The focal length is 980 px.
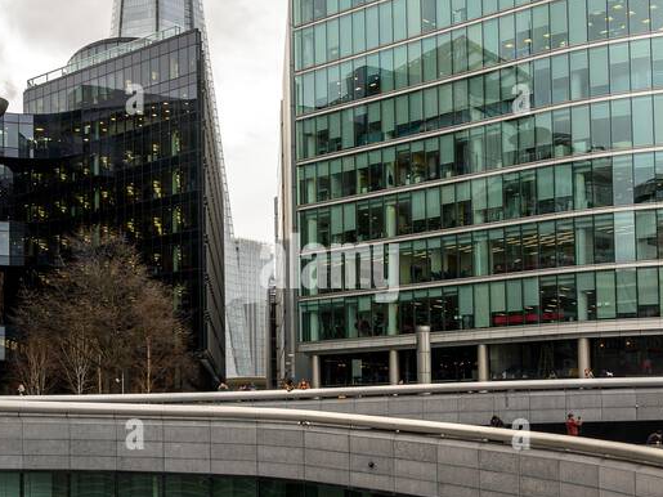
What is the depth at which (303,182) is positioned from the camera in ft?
247

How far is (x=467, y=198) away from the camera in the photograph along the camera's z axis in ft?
218

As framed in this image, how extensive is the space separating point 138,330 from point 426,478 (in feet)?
113

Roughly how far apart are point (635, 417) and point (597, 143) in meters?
29.4

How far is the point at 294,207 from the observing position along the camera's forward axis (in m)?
79.3

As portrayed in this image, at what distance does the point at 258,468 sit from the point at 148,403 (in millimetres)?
7637

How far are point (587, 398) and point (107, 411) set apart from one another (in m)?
18.1

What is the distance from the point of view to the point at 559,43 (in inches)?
2505

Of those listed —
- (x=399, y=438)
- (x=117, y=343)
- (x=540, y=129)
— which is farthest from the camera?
(x=540, y=129)

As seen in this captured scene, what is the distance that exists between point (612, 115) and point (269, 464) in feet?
139

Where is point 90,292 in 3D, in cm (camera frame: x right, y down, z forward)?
(-1395, 264, 5695)

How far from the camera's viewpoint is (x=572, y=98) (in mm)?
62598

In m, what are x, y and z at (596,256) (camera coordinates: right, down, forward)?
(16.25, 0.59, 60.47)

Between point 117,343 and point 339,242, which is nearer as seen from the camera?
point 117,343

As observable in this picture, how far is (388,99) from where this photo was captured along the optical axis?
70917 millimetres

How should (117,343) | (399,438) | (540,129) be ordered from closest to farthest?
(399,438) → (117,343) → (540,129)

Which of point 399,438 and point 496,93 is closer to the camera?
point 399,438

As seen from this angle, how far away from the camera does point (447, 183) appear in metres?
67.5

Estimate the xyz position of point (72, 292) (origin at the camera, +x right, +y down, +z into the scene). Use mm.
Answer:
(-17445, 3068, 66250)

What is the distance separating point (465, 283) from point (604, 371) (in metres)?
10.8

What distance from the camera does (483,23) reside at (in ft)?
220

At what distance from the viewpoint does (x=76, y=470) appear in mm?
26513

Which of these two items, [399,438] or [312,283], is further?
[312,283]
